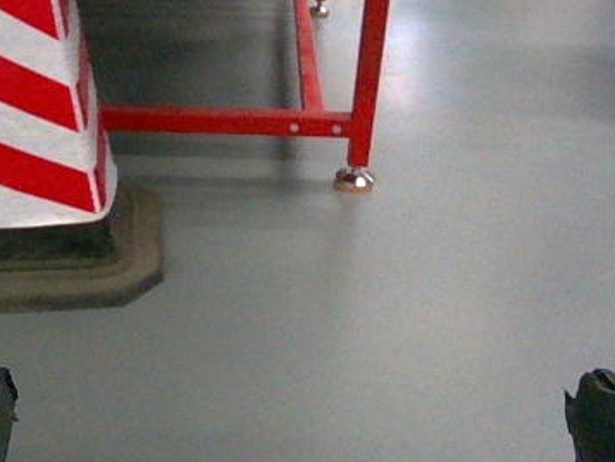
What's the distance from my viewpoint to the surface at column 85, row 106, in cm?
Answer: 98.1 cm.
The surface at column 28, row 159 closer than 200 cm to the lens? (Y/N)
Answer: Y.
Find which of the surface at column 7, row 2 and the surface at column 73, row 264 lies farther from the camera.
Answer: The surface at column 73, row 264.
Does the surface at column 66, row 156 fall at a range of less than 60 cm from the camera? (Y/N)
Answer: N.
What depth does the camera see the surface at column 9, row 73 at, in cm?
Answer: 91.1 cm.
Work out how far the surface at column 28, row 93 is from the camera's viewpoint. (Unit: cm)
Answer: 92.8 cm.
